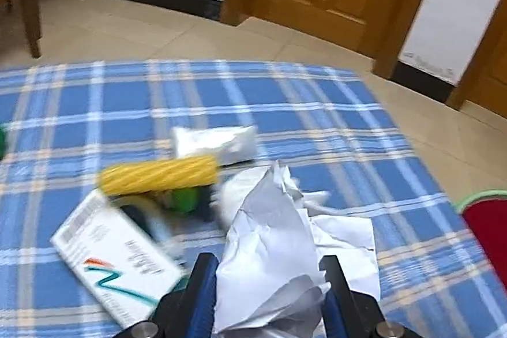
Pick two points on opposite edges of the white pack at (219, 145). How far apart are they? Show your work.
True size ~ 7.1 cm
Opposite edges: (173, 147), (257, 145)
Size in the image = sqrt((257 - 173)**2 + (147 - 145)**2) = 84 px
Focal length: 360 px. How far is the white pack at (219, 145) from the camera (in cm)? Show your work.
Distance = focal length * true size / size in the image = 360 * 7.1 / 84 = 30.4 cm
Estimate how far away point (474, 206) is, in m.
0.417
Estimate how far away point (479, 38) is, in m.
1.481
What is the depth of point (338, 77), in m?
0.472
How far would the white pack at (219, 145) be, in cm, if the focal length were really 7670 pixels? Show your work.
Distance = focal length * true size / size in the image = 7670 * 7.1 / 84 = 648.3 cm
